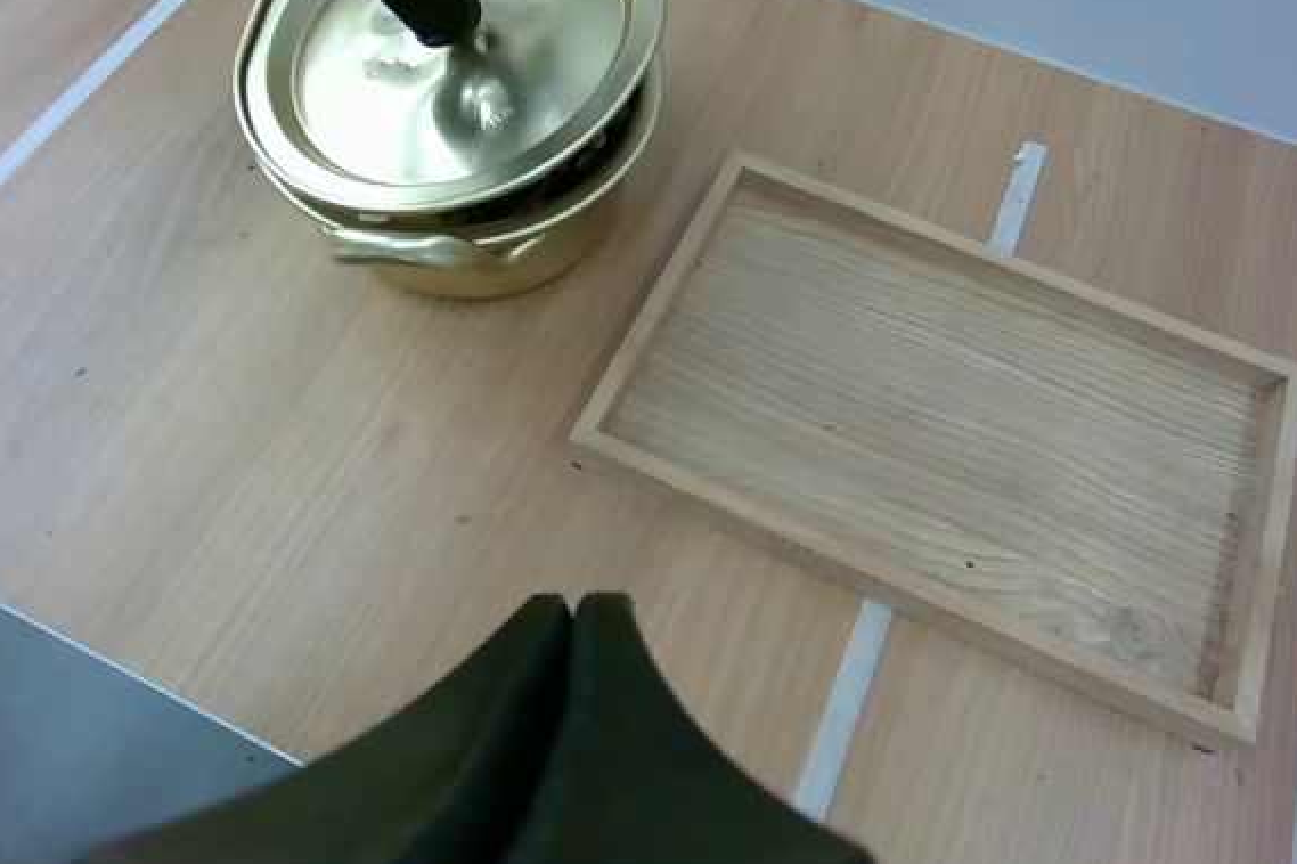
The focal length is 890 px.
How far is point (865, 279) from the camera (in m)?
0.390
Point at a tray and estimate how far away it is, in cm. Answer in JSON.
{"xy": [947, 411], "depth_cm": 36.4}
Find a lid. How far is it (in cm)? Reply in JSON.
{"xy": [525, 12], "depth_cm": 34.6}
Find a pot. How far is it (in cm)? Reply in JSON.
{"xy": [468, 245], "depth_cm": 31.4}
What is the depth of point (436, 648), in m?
0.324
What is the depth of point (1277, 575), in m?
0.321
